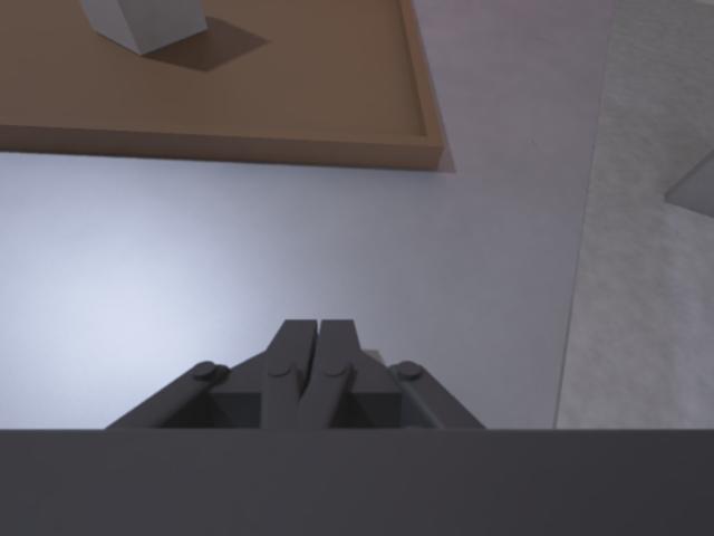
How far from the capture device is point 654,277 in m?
1.269

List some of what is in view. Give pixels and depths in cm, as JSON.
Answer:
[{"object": "tray", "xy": [224, 84], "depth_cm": 16.7}]

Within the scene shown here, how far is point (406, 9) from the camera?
0.213m

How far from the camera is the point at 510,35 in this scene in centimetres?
22.7

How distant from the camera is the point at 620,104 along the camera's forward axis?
1.953 meters

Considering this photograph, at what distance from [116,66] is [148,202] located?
0.098m

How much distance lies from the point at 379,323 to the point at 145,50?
0.615 ft

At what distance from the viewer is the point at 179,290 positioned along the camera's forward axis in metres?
0.106

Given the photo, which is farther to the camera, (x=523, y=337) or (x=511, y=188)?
(x=511, y=188)

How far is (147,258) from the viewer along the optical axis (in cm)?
11.2

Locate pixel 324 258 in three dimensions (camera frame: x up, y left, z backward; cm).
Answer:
(0.3, 1.1, -11.7)

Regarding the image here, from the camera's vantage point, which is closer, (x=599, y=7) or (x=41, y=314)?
(x=41, y=314)

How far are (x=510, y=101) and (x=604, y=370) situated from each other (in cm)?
118.0

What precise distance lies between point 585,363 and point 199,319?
1256 millimetres

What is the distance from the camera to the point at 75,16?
19.7 cm

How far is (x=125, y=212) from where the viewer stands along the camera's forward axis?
4.81 inches

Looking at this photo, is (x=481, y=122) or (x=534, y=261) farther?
(x=481, y=122)

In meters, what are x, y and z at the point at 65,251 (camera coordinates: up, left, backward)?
(0.005, 0.095, -0.112)
